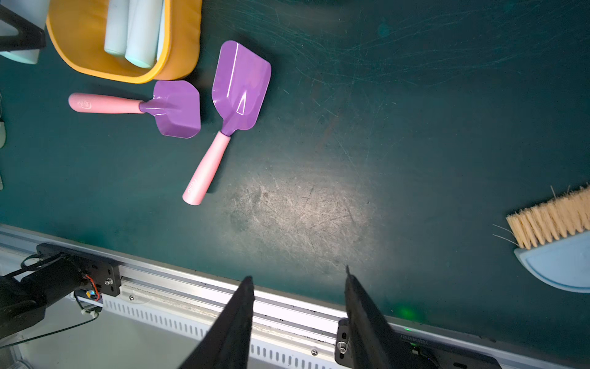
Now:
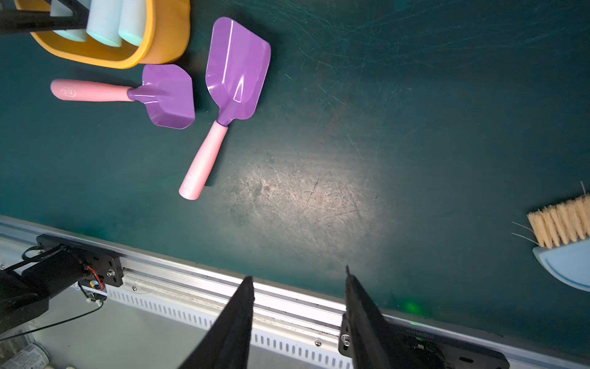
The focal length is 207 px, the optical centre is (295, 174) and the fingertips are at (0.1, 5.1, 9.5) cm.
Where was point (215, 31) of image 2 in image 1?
[222, 52]
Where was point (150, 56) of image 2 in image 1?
[163, 73]
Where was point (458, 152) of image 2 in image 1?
[441, 159]
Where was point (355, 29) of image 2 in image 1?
[345, 52]
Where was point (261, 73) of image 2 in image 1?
[262, 89]
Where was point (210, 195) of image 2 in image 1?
[211, 201]
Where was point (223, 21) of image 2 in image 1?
[229, 44]
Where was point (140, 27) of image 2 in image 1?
[156, 49]
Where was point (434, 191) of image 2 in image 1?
[420, 195]
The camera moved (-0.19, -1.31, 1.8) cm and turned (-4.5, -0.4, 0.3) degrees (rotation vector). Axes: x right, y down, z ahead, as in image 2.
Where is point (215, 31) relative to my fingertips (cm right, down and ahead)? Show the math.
In image 1: (222, 52)
Lens distortion: small
Without the rotation = (222, 52) rotated by (4.5, 0.4, -0.3) degrees = (219, 30)
Disparity in x = 219 − 215 = 4 px, too small to triangulate
Depth ≈ 21.0 cm
Right of the camera ≈ -8.1 cm
Down from the camera ≈ -13.5 cm
From the fingertips = (right, down, depth) − fingertips = (-8.1, -13.5, 21.0) − (0.1, 5.1, 9.5) = (-8.2, -18.6, 11.5) cm
Would closing now pinch that exact spot? no
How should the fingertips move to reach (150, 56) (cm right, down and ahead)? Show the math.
In image 1: (163, 73)
Lens distortion: small
Without the rotation = (163, 73) rotated by (4.5, 0.4, -0.3) degrees = (159, 53)
Disparity in x = 159 − 150 = 9 px, too small to triangulate
Depth ≈ 20.3 cm
Right of the camera ≈ -14.2 cm
Down from the camera ≈ -10.8 cm
From the fingertips = (right, down, depth) − fingertips = (-14.2, -10.8, 20.3) − (0.1, 5.1, 9.5) = (-14.3, -15.9, 10.8) cm
Would closing now pinch that exact spot? no
